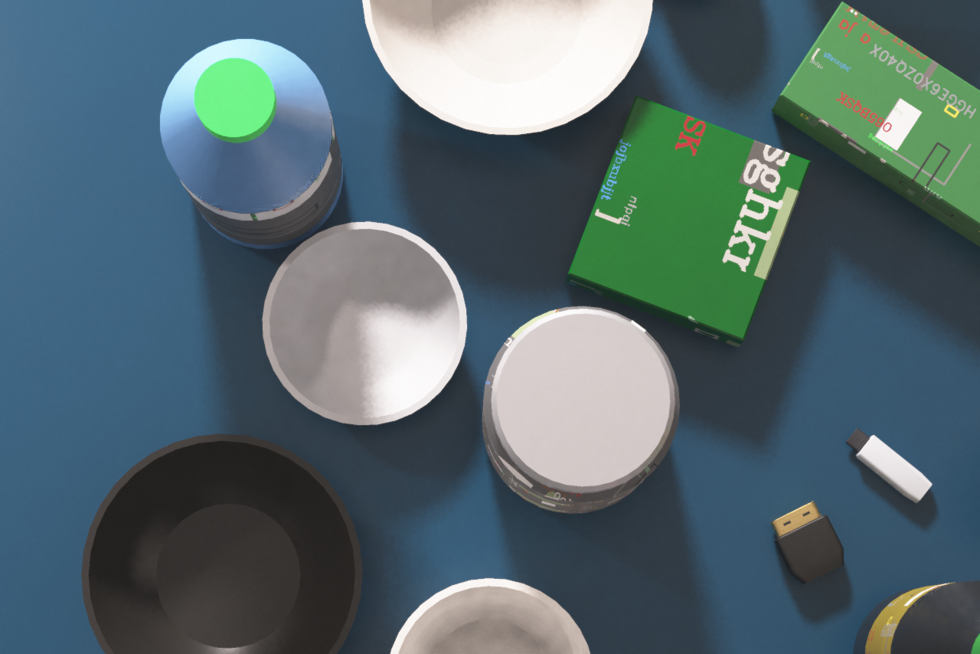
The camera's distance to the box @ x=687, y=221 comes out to 1.28 m.
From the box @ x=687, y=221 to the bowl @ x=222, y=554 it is 0.24 m.
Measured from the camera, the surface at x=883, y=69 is 1.28 m away.
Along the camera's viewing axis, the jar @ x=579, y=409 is 1.18 m out.
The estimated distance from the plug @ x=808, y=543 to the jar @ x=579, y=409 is 0.16 m.
